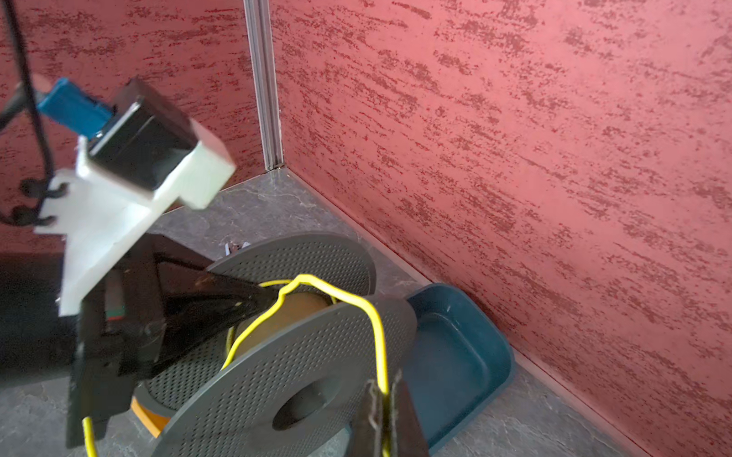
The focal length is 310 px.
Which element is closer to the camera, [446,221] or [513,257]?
[513,257]

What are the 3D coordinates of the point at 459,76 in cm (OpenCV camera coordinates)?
(11.8, -18.0, 37.9)

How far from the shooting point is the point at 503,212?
41.6 centimetres

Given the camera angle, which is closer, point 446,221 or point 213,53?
point 446,221

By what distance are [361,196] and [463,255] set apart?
0.798ft

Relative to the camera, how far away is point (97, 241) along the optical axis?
5.40 inches

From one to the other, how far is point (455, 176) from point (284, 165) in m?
0.513

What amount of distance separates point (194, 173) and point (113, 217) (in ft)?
0.120

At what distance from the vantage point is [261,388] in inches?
7.07

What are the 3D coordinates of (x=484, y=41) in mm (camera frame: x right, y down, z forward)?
(135, -200, 341)

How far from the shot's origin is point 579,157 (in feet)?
1.052

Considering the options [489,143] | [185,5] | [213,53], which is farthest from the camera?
[213,53]

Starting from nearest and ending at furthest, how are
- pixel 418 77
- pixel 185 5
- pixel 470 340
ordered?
1. pixel 418 77
2. pixel 470 340
3. pixel 185 5

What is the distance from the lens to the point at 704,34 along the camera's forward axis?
0.224 m

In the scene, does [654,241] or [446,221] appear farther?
[446,221]

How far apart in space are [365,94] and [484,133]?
21.8cm

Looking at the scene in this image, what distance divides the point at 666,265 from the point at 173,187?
435 mm

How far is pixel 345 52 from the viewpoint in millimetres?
503

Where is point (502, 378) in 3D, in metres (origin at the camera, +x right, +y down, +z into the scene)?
(0.185, 0.189, 0.410)

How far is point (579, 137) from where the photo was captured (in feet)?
1.027

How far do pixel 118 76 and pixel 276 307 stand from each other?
0.534 meters

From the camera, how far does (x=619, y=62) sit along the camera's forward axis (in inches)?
10.46

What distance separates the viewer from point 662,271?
1.020ft
